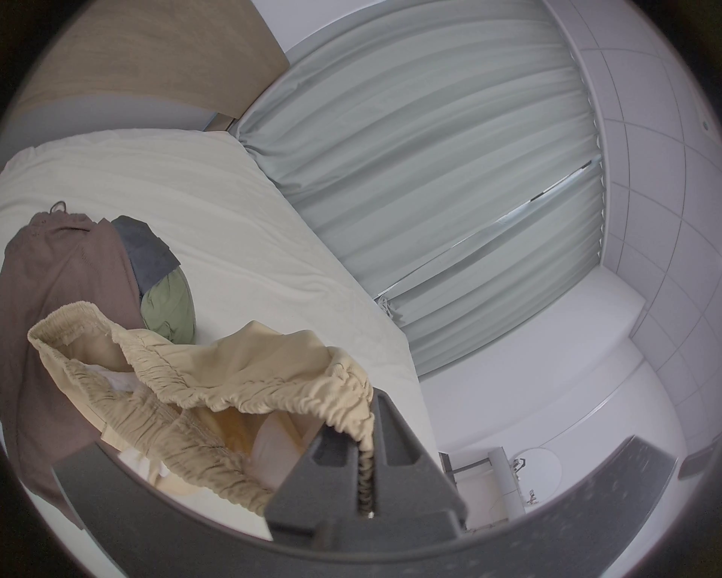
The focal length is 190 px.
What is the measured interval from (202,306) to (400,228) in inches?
43.53

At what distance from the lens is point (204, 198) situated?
0.438 metres

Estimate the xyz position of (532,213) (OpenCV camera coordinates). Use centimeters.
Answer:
(129.9, -56.9, 111.6)

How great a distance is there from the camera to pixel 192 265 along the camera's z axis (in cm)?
33.4

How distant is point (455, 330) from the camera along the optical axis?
1708 mm

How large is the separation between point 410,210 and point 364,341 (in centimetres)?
80.5

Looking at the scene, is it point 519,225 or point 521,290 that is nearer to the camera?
point 519,225

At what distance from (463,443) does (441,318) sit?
1473mm

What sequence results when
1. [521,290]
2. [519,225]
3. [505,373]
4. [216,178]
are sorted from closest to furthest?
[216,178] → [519,225] → [521,290] → [505,373]

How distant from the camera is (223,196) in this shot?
0.521m

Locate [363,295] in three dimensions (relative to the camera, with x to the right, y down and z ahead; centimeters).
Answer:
(1.6, 4.2, 129.2)

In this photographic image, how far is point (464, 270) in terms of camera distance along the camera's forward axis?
1.328m

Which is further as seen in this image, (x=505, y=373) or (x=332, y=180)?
(x=505, y=373)

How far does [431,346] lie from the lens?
1804mm

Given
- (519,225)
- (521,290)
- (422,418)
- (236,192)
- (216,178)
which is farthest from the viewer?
(521,290)

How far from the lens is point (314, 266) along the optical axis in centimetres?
88.8

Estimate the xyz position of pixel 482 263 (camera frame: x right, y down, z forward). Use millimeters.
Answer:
(904, -193, 1300)

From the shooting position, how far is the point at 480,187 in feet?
3.380

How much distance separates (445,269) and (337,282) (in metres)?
0.832

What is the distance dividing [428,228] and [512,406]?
2036 mm

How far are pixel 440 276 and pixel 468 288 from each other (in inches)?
11.37

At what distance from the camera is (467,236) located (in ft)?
4.011

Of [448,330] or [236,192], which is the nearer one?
[236,192]
